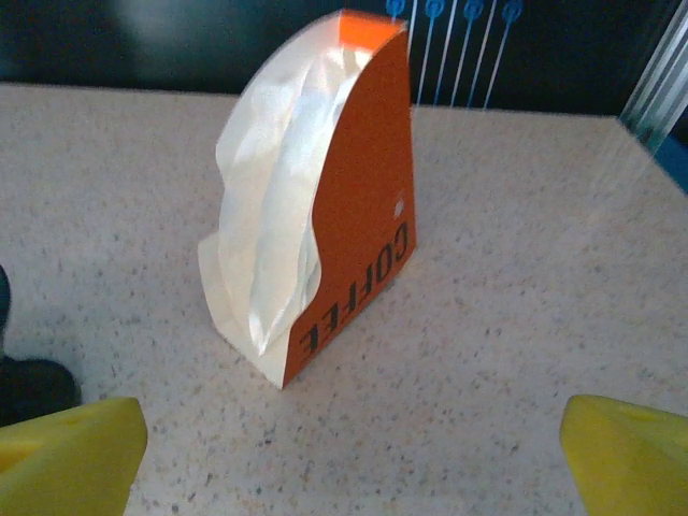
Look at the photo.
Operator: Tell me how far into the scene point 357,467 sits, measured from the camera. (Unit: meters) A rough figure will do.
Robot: approx. 0.18 meters
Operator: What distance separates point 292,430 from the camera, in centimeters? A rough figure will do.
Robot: approx. 19 centimeters
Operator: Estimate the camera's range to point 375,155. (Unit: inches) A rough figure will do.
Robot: approx. 8 inches
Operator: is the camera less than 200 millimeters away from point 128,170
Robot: no
